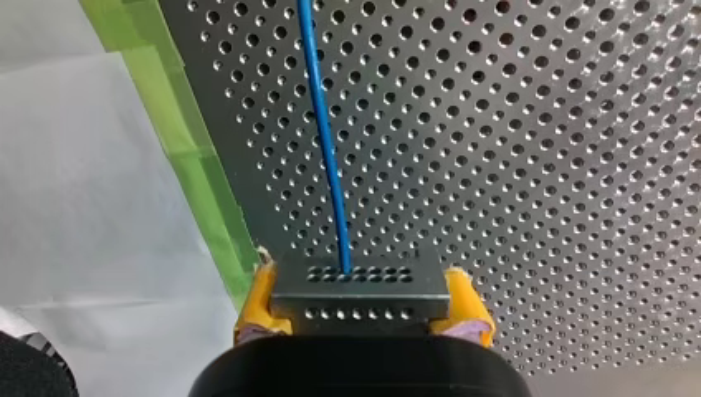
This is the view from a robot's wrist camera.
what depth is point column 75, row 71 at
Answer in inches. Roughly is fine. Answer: 14 in
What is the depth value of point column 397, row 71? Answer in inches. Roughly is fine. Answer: 13 in
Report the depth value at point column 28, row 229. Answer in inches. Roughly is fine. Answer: 19 in
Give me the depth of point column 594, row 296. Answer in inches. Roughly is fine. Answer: 17 in
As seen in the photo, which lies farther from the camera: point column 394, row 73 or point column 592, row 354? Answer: point column 592, row 354
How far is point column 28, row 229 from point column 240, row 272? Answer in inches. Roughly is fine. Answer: 8 in
